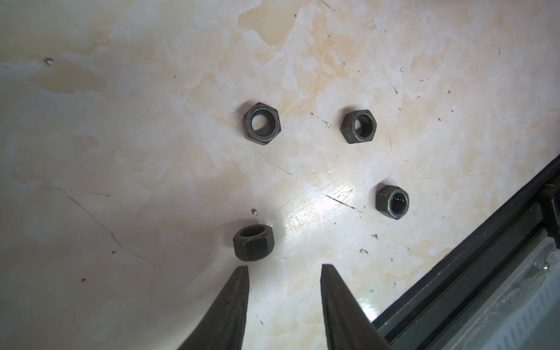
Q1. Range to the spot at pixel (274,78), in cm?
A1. 13 cm

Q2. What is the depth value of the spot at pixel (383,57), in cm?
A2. 15 cm

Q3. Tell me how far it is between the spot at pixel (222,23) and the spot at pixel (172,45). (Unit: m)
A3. 0.03 m

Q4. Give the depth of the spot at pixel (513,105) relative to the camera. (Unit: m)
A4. 0.20 m

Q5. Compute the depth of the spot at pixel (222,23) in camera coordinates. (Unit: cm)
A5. 12 cm

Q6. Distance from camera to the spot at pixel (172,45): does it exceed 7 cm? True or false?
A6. true

